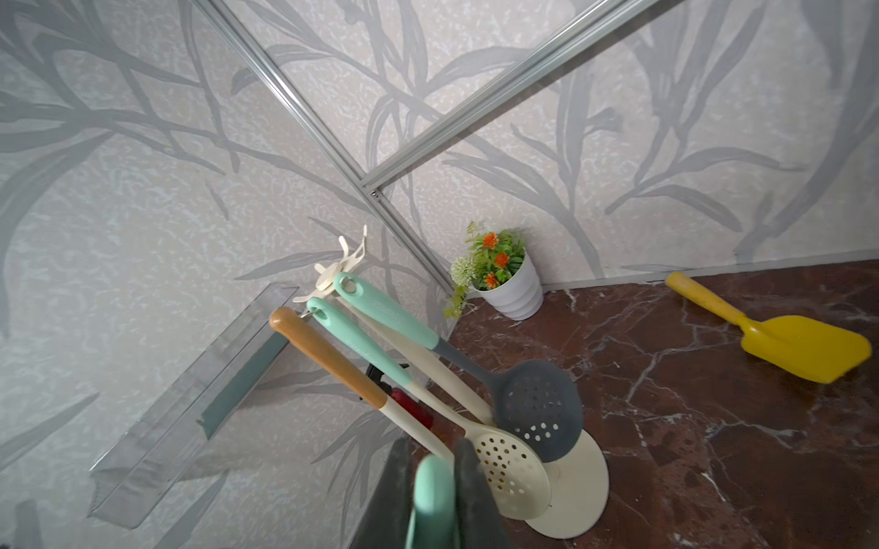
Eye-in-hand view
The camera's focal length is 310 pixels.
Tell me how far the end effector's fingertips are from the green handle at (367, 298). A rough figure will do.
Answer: around 16 cm
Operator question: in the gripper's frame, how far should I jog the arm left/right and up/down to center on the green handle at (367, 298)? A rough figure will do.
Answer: left: 5 cm, then down: 3 cm
